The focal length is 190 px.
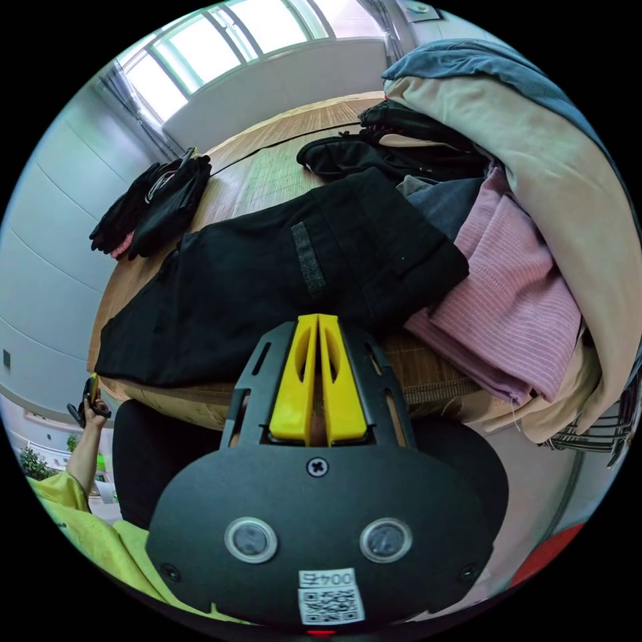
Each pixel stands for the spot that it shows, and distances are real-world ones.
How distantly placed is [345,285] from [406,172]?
0.244 meters

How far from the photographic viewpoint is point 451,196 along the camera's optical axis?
0.155 m

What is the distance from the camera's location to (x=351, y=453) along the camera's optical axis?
48 mm

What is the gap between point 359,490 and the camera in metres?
0.039

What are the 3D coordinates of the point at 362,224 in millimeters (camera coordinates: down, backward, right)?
(-116, -189, 44)

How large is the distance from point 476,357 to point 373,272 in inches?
4.72

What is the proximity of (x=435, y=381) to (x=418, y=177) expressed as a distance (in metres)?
0.267

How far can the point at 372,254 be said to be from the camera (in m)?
0.172

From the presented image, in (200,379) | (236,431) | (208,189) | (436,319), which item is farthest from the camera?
(208,189)

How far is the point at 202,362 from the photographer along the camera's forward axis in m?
0.221

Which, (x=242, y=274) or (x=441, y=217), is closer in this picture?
(x=441, y=217)

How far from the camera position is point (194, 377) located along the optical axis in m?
0.221

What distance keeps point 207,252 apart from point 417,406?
37.3 centimetres

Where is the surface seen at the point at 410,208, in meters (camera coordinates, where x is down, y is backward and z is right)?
(-0.126, -0.161, 0.093)

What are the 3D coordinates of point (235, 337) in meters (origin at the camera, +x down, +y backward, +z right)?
(0.011, -0.213, -0.107)

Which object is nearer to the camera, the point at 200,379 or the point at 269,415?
the point at 269,415

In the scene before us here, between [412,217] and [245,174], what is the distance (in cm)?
54.8

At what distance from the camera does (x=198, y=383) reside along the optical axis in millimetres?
227

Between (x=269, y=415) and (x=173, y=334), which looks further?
(x=173, y=334)

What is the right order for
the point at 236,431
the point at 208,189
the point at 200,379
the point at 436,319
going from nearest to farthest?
the point at 236,431
the point at 436,319
the point at 200,379
the point at 208,189

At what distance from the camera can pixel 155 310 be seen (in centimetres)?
29.9

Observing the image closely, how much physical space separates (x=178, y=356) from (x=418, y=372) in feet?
1.064

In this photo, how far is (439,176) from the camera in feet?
0.687
